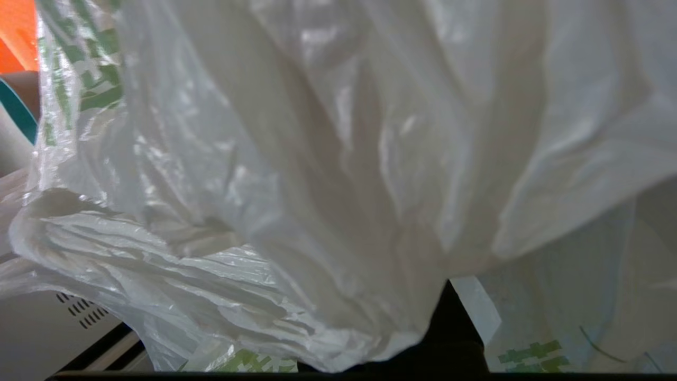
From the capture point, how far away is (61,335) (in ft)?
2.642

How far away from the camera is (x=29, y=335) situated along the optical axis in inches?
30.36
